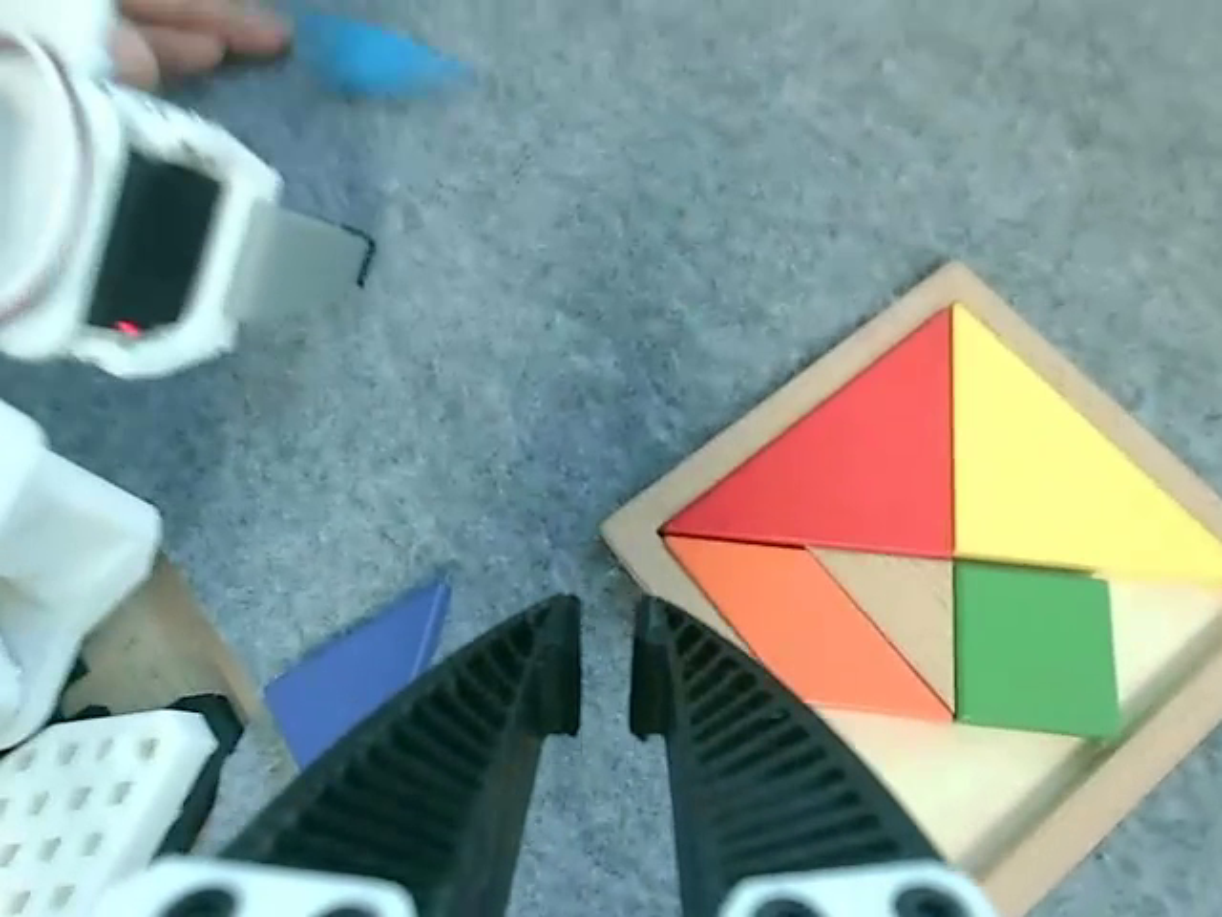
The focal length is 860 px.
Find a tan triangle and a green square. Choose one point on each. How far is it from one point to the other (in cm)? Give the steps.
Tan triangle: at (898, 602), depth ≈ 19.9 cm
Green square: at (1032, 652), depth ≈ 19.4 cm
Gap in the image plane ≈ 3.0 cm
Depth gap = 19.9 - 19.4 = 0.5 cm
Total distance = sqrt(gap in the image plane^2 + depth gap^2) = sqrt(3.0^2 + 0.5^2) = 3.0 cm
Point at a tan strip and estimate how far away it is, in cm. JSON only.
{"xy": [163, 660], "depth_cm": 21.3}
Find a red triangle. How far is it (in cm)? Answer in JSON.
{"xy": [850, 469], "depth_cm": 21.0}
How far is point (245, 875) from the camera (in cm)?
7.4
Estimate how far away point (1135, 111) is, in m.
0.256
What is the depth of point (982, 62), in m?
0.264
